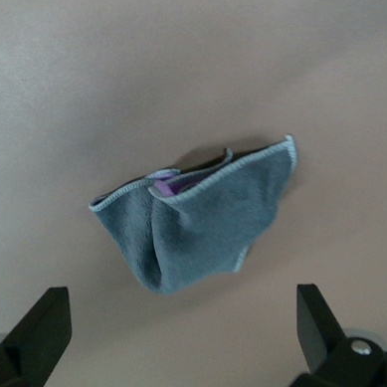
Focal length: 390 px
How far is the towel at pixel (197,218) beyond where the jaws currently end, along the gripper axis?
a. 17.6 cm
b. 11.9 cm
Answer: b.
